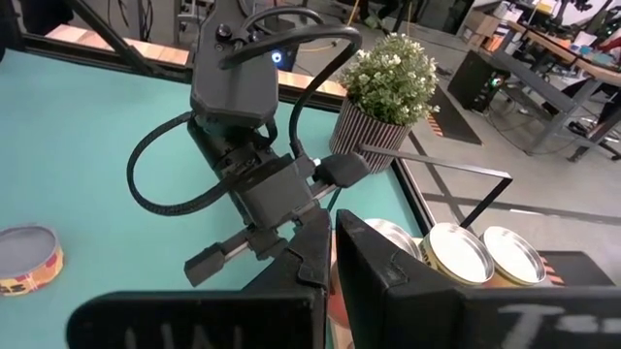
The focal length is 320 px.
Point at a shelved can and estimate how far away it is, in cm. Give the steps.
Location: (453, 252)
Opposite edges: (426, 236), (493, 273)
Size in pixels = sqrt((493 - 426)^2 + (273 - 236)^2) = 77 px
Real size: about 7.3 cm
Distance from the camera = focal length * real size / size in pixels = 320 * 7.3 / 77 = 30.3 cm
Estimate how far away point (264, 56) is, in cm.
23.1
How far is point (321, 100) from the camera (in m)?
0.73
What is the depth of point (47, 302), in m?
0.31
